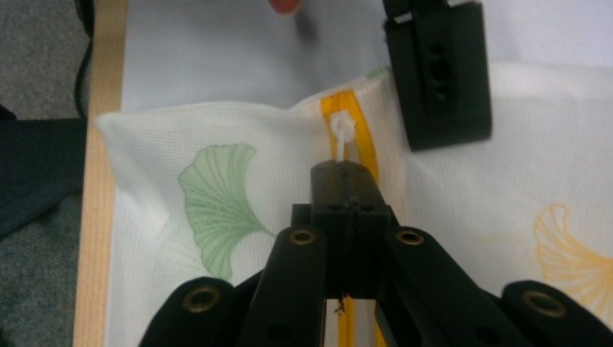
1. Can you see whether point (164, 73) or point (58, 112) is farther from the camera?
Of point (164, 73) and point (58, 112), the one with the larger depth is point (58, 112).
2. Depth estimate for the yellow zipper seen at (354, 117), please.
In camera coordinates, the yellow zipper seen at (354, 117) has a depth of 5.3 inches.
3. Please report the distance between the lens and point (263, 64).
The depth at point (263, 64) is 6.1 inches.
